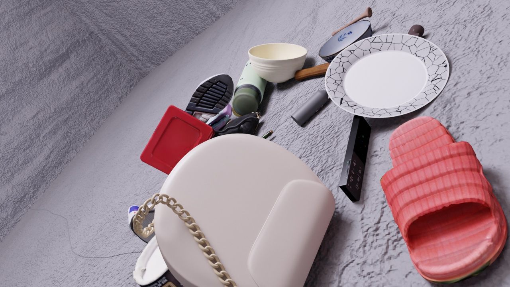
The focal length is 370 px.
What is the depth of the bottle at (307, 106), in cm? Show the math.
Edges: (295, 121), (326, 91)
Actual size parallel to the image plane: about 8.7 cm
Size in the image = sqrt((326 - 295)^2 + (121 - 91)^2) = 43 px
Depth = focal length * actual size / size in the image = 370 * 8.7 / 43 = 74.9 cm
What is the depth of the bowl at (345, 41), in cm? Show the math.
Edges: (319, 56), (370, 23)
Actual size parallel to the image plane: about 12.0 cm
Size in the image = sqrt((370 - 319)^2 + (56 - 23)^2) = 61 px
Depth = focal length * actual size / size in the image = 370 * 12.0 / 61 = 72.8 cm
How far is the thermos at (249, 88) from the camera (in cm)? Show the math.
Edges: (254, 68), (234, 114)
Actual size parallel to the image plane: about 13.6 cm
Size in the image = sqrt((254 - 234)^2 + (114 - 68)^2) = 50 px
Depth = focal length * actual size / size in the image = 370 * 13.6 / 50 = 100.6 cm
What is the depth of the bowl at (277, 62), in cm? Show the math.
Edges: (248, 54), (306, 54)
Actual size parallel to the image plane: about 15.3 cm
Size in the image = 306 - 248 = 58 px
Depth = focal length * actual size / size in the image = 370 * 15.3 / 58 = 97.6 cm
